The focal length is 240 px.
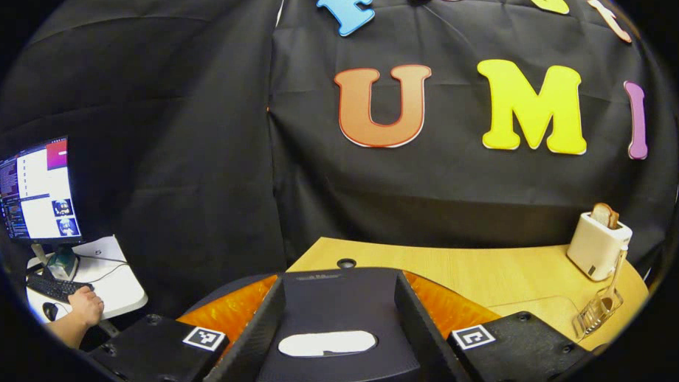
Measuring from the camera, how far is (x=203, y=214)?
73.1 cm

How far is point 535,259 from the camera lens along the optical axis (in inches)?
18.24

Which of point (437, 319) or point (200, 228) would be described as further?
point (200, 228)

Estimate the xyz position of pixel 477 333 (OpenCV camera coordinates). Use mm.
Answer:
(51, 63, 61)

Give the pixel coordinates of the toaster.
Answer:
(598, 244)

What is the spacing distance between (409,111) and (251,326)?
2.192ft

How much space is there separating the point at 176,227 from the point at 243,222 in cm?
25.8

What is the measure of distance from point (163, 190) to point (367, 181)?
0.688 m

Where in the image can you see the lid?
(332, 363)

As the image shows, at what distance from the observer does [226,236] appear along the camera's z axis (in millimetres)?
789

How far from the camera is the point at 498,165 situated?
0.518 m

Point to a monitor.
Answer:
[37, 190]

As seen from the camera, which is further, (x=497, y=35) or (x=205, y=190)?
(x=205, y=190)

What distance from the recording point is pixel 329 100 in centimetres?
73.0

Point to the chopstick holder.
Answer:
(601, 307)

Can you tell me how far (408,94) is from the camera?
60.7cm

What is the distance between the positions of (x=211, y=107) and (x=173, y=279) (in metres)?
0.747

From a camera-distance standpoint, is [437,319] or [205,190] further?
[205,190]

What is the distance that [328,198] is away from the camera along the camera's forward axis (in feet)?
2.615

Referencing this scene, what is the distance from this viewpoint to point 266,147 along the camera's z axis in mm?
827

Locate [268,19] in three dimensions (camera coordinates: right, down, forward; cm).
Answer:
(-31.1, -81.8, 70.4)
